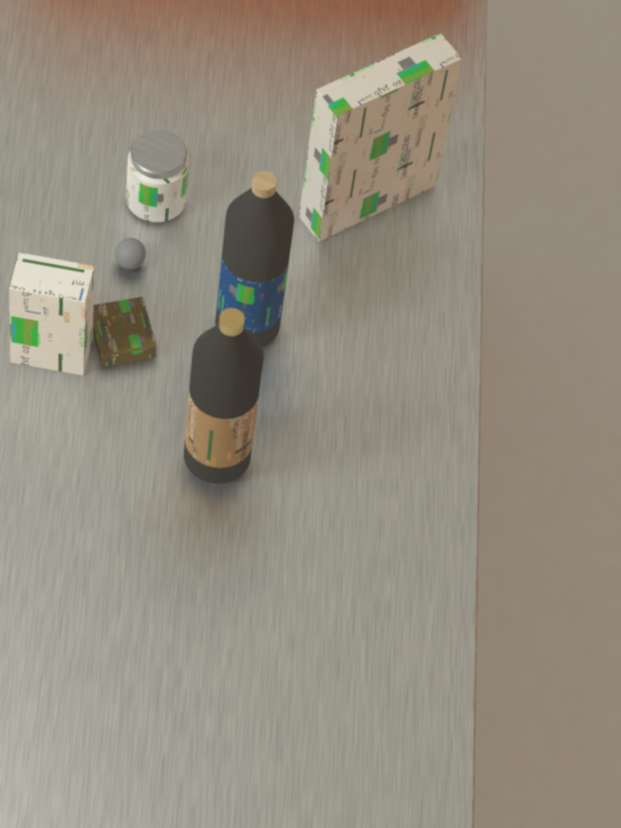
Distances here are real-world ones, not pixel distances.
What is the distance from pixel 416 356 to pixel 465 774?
613mm

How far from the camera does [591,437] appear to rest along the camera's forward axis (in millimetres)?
4295

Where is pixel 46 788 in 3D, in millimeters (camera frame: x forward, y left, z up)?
(3096, 315, -448)

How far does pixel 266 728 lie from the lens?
3165 mm

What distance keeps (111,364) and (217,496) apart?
0.243 m

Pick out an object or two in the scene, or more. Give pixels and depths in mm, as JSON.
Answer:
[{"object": "ball", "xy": [130, 253], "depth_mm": 3486}, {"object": "jar", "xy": [157, 175], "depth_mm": 3478}]

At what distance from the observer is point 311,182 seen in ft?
11.498

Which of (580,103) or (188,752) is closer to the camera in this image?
(188,752)

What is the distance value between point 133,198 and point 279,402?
0.361 metres

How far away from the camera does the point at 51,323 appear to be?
333.0cm

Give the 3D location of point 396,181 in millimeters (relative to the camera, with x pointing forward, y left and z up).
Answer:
(3568, -119, 320)

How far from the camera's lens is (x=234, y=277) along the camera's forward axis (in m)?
3.343

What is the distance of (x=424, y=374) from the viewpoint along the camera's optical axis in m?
3.468

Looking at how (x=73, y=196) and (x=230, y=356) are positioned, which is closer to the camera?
(x=230, y=356)

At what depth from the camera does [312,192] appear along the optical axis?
3.518 meters

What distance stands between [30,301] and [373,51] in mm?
756

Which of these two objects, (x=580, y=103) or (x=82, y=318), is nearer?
(x=82, y=318)

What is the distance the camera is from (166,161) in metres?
3.486
